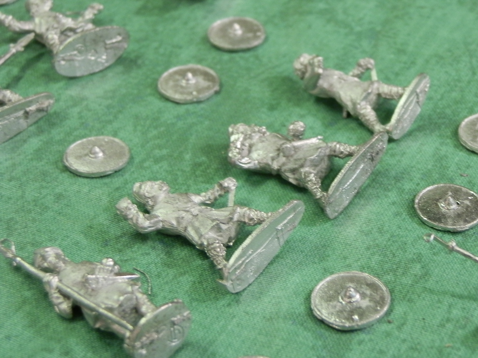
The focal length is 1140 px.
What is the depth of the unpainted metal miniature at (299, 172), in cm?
22.1
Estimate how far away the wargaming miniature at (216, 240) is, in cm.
20.8
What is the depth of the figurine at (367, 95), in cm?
24.0
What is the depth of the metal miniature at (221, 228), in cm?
20.8
